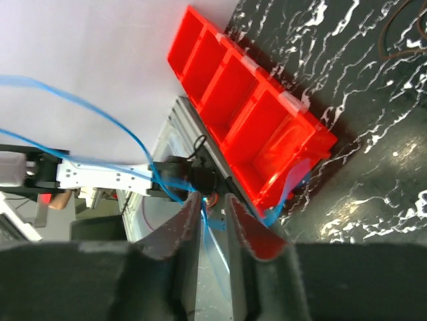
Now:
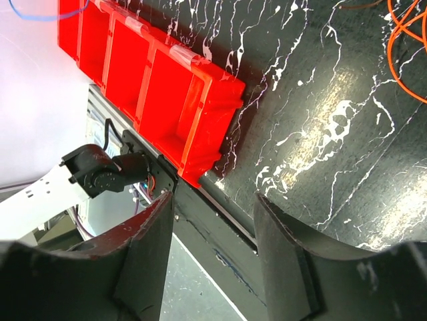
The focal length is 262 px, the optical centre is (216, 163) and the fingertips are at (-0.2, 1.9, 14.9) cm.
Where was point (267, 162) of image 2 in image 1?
[339, 215]
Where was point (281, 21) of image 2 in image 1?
[390, 94]
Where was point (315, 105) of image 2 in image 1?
[407, 179]
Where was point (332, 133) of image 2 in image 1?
[418, 209]
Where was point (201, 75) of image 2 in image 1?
[305, 124]
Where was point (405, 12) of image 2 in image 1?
out of view
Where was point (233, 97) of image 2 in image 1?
[323, 149]
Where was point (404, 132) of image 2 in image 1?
out of view
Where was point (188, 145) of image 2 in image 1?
[272, 180]
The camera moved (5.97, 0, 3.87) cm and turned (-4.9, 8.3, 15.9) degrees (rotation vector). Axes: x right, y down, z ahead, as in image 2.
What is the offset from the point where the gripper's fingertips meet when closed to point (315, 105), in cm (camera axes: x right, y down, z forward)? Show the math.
Same point in image 1: (407, 179)
Lens distortion: small
With the camera's turn undone = (407, 179) rotated by (4.9, -8.3, -15.9) degrees = (350, 113)
Parallax in x = 350 - 315 = 35 px
Pixels from centre = 350 - 216 = 134 px
Depth = (focal length * move right - pixels from centre * move ahead) / parallax = (262 * 5.97 - 134 * 3.87) / 35 = (1564.14 - 518.58) / 35 = 1045.56 / 35 = 29.9 cm
Right of the camera: about 11.5 cm
Down from the camera: about -6.5 cm
From the fingertips = (right, down, depth) - fingertips = (11.5, -6.5, 29.9) - (-0.2, 1.9, 14.9) = (11.7, -8.4, 15.0) cm
Between the fingers? no
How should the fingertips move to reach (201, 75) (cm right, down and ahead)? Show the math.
Same point in image 1: (305, 124)
Lens distortion: small
With the camera's turn undone = (305, 124) rotated by (4.9, -8.3, -15.9) degrees = (249, 85)
Parallax in x = 249 - 201 = 48 px
Pixels from centre = 249 - 216 = 33 px
Depth = (focal length * move right - pixels from centre * move ahead) / parallax = (262 * 5.97 - 33 * 3.87) / 48 = (1564.14 - 127.71) / 48 = 1436.43 / 48 = 29.9 cm
Right of the camera = (x - centre x) * depth / focal length = (201 - 216) * 29.9 / 262 = -1.7 cm
Down from the camera = (y - centre y) * depth / focal length = (75 - 163) * 29.9 / 262 = -10.0 cm
From the fingertips = (right, down, depth) - fingertips = (-1.7, -10.0, 29.9) - (-0.2, 1.9, 14.9) = (-1.5, -11.9, 15.0) cm
Between the fingers? no
